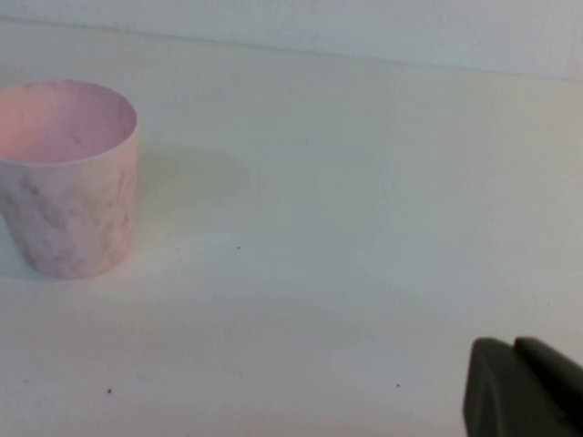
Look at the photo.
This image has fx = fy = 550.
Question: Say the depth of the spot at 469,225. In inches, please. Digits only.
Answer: 15.2

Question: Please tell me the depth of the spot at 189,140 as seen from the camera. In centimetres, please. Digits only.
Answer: 42.3

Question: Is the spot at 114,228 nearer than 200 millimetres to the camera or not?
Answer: no

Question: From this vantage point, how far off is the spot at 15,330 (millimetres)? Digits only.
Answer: 275

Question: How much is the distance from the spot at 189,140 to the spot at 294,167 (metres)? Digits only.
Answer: 0.084

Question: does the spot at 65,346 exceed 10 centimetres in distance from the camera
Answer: yes

